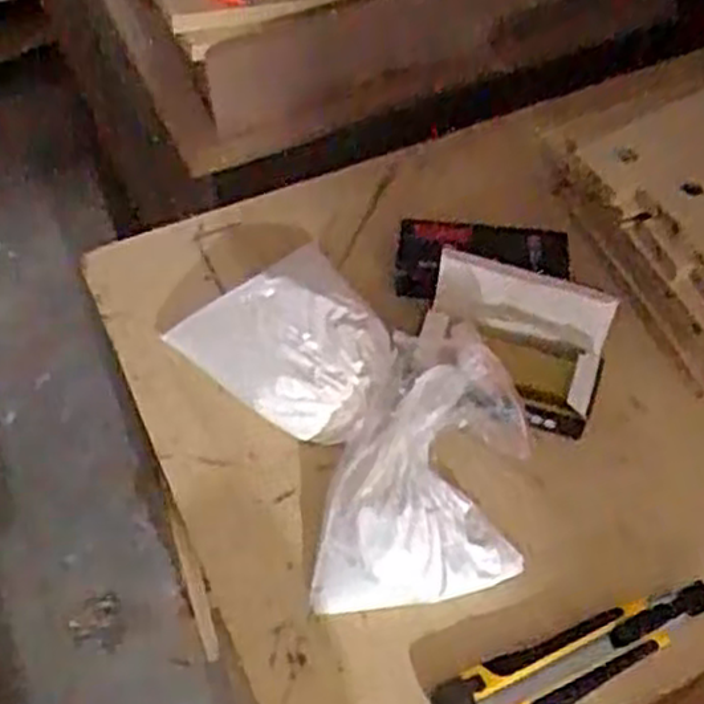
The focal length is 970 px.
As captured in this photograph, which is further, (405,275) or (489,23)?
(489,23)

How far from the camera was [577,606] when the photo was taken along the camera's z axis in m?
0.57

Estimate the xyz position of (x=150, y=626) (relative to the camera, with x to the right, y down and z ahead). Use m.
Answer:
(-0.289, 0.395, 1.406)

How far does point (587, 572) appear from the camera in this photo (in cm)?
58.0

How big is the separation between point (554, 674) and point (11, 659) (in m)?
1.06

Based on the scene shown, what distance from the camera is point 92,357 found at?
176.7cm

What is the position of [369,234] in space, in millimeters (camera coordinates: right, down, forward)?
(13, -91, 749)

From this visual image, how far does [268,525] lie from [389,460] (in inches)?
3.54

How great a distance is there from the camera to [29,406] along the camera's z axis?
1716 mm

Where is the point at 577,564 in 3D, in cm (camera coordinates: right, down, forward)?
(13.6, 12.8, 58.3)

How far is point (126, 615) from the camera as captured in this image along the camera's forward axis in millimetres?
1422

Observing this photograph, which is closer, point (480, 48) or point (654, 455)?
point (654, 455)

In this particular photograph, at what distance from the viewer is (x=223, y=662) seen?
136.3 cm

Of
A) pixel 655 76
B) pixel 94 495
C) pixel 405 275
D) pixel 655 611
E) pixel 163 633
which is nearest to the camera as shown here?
pixel 655 611

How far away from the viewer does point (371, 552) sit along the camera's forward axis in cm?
55.9

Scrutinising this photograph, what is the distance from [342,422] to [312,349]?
52 millimetres

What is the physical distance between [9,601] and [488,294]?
111.5 centimetres

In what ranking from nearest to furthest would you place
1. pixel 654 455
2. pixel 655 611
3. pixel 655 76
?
pixel 655 611, pixel 654 455, pixel 655 76

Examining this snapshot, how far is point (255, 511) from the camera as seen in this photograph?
2.034 ft

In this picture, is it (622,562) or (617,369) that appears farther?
(617,369)

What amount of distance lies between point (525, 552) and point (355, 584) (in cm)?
10.6

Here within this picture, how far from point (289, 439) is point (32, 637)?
3.105 ft

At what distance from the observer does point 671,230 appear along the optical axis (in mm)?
655
